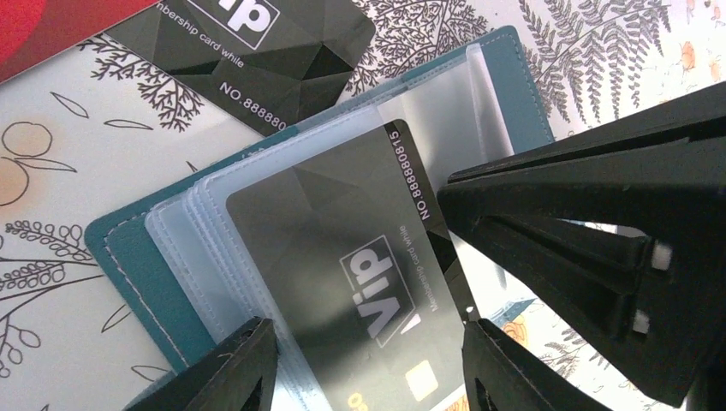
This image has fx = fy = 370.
Query: Say the move that gets the fingers lined up with the red card located at (46, 25). [mm]
Result: 74 millimeters left and 73 millimeters up to line up with the red card located at (46, 25).
Query: Which direction, up or down in its own view, must the hand go to point right at the black VIP card located at (265, 55)?
Result: It has to go up to point at the black VIP card located at (265, 55).
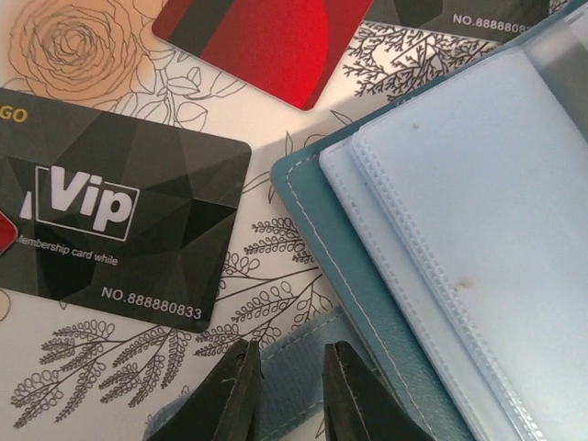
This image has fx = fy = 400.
Query: Say the move that gets the fingers lined up with the black VIP card located at (115, 186). [mm]
Result: 50 millimeters left and 33 millimeters up to line up with the black VIP card located at (115, 186).
Query: Which direction, up or down in its own view, must the hand go to point right at the red card located at (275, 41)?
Result: It has to go up to point at the red card located at (275, 41).
